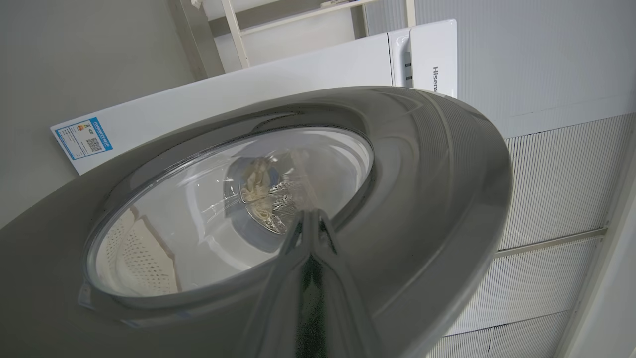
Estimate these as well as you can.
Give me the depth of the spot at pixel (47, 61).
I'd estimate 0.482 m.

